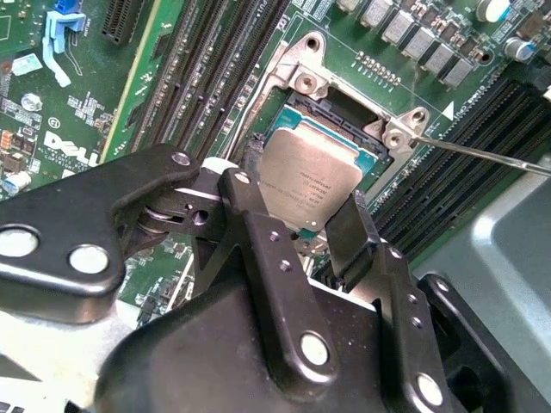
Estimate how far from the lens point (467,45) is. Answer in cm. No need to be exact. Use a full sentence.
Measured from the camera, point (467,45) is 13cm away.

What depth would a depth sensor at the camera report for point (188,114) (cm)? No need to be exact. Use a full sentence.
Seen from the camera, point (188,114) lies at a depth of 15cm.

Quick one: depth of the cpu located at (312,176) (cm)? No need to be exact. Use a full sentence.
The z-distance from the camera to the cpu located at (312,176) is 15cm.

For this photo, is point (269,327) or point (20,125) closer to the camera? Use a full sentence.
Of point (269,327) and point (20,125), nearest the camera position is point (269,327).

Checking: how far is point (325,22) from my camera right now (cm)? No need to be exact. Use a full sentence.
As far as I can tell, point (325,22) is 13cm from the camera.

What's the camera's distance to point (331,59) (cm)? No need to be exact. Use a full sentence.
Point (331,59) appears at a camera distance of 14cm.

